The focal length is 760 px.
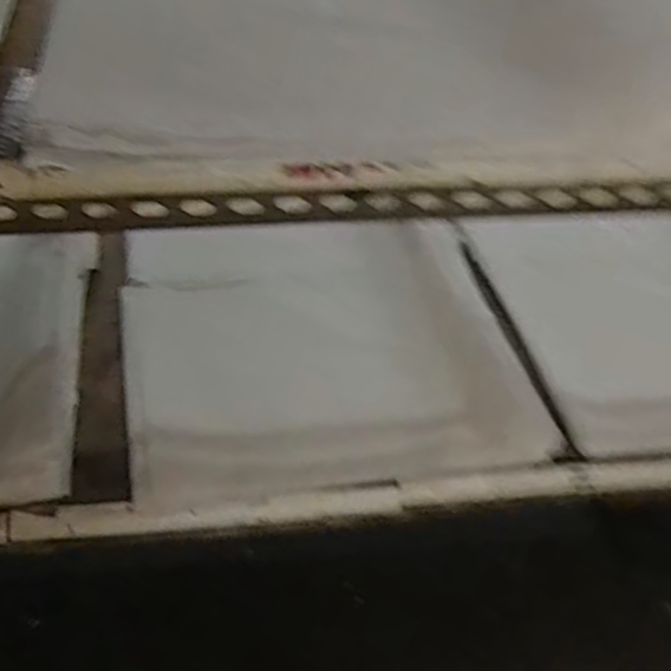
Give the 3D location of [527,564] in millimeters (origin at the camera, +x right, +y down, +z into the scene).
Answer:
(240, 287, 1029)

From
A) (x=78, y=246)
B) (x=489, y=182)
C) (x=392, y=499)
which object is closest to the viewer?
(x=489, y=182)

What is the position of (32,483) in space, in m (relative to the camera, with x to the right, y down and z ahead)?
(-0.236, 0.116, 0.583)

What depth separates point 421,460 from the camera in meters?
0.685

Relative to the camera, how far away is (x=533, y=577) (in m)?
1.033

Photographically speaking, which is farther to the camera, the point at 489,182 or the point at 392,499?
the point at 392,499

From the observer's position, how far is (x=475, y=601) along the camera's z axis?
102.3 centimetres

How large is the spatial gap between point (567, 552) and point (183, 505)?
1.988 feet

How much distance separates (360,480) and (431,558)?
0.376 meters

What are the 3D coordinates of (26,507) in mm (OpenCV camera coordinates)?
(-243, 135, 589)

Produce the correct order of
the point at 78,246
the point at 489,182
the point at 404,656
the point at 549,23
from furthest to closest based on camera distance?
the point at 404,656 > the point at 78,246 > the point at 549,23 > the point at 489,182

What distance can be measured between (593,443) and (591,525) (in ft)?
1.276

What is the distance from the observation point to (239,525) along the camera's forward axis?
0.634 meters

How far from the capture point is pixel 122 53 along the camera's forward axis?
51.4cm

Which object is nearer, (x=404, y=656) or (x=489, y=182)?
(x=489, y=182)

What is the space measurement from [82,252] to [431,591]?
60.9cm

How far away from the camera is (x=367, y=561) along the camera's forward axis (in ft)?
3.247

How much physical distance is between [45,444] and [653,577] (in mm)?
1039

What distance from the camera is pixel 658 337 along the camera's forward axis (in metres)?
0.835

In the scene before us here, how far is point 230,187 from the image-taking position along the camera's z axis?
0.376 meters

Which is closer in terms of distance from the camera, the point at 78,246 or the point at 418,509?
the point at 418,509

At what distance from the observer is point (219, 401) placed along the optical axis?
2.266 feet

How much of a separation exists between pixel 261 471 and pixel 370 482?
0.305 ft
